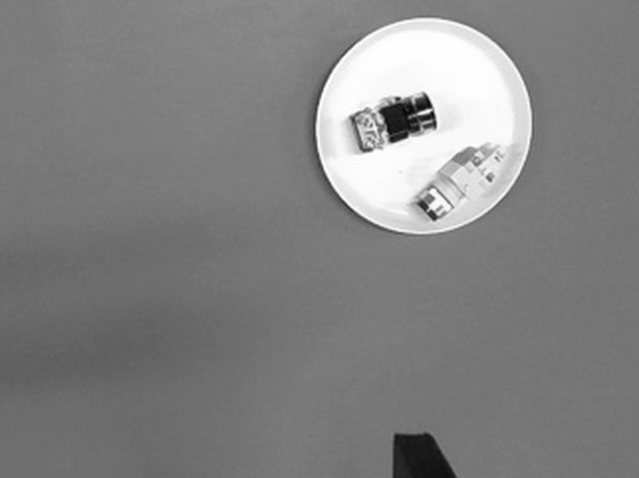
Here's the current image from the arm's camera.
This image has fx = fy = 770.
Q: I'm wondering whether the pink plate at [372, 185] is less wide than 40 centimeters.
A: Yes
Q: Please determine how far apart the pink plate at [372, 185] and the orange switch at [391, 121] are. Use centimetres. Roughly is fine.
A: 6 centimeters or so.
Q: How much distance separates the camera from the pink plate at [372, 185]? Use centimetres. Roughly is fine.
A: Its depth is about 67 centimeters.
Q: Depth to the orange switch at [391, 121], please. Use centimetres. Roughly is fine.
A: Its depth is about 65 centimeters.
